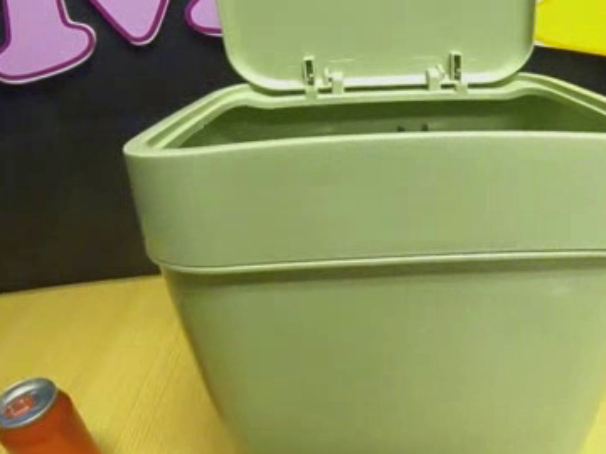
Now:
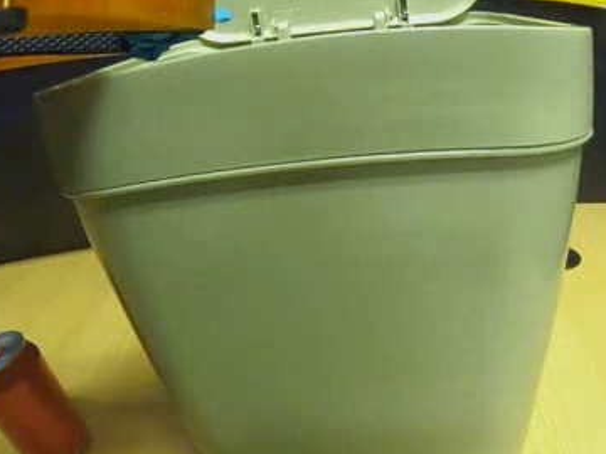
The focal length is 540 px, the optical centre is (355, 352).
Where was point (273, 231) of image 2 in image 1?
[365, 317]
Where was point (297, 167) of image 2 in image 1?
[399, 262]
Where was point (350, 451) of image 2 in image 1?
out of view
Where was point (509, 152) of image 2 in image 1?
[591, 253]
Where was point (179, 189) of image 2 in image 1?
[275, 274]
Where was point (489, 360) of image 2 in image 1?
[541, 429]
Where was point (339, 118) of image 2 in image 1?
[445, 219]
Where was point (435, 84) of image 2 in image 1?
[535, 191]
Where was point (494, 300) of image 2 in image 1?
[554, 378]
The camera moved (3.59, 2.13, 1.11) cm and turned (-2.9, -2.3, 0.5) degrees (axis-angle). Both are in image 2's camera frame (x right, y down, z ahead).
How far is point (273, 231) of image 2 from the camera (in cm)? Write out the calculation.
Same point in image 1: (365, 317)
Lens distortion: too large to triangulate
Estimated depth ≈ 16.5 cm
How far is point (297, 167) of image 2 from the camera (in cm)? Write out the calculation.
Same point in image 1: (399, 262)
Lens distortion: too large to triangulate
Estimated depth ≈ 14.7 cm
